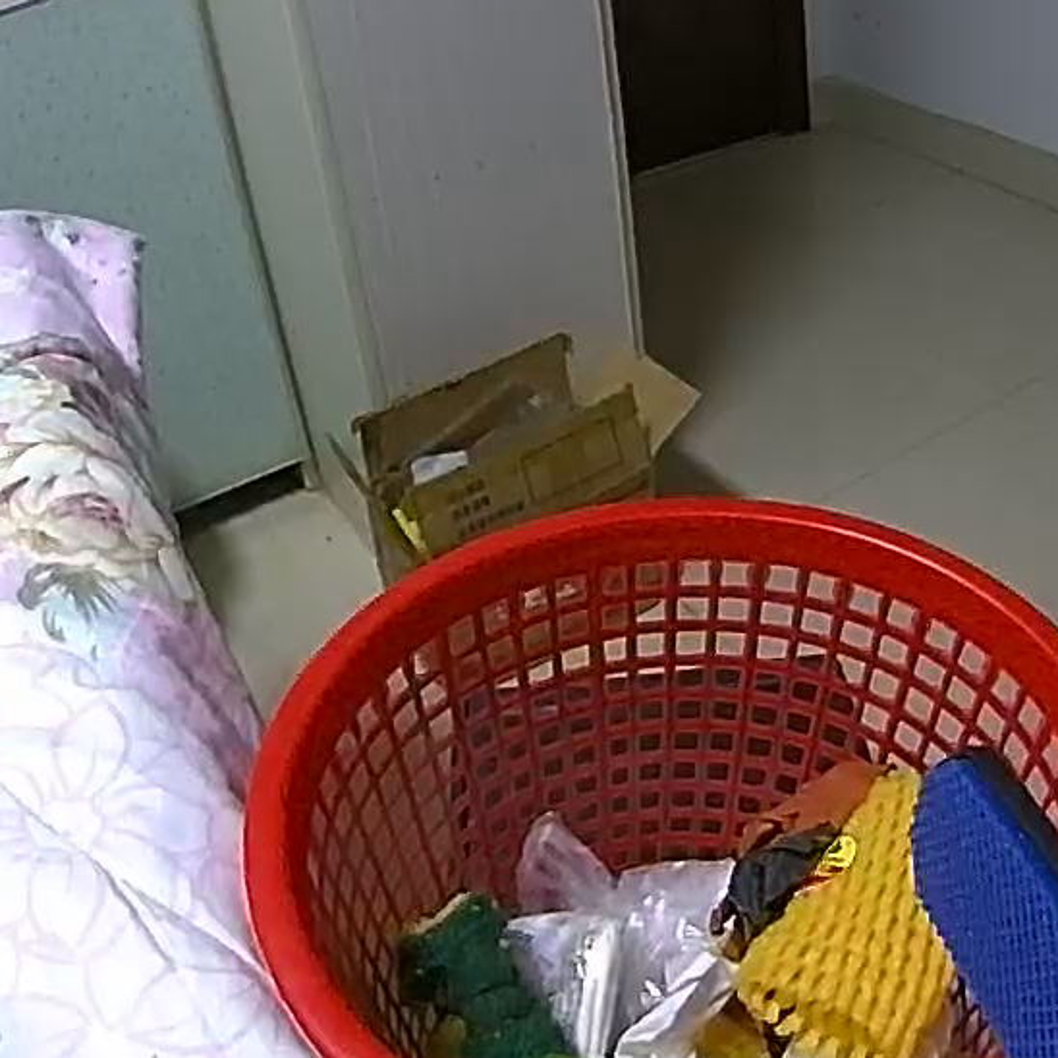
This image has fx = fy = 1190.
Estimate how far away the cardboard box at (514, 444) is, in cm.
120.4
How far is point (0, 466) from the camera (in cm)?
37.9
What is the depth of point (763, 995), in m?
0.238
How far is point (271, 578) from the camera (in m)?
1.403
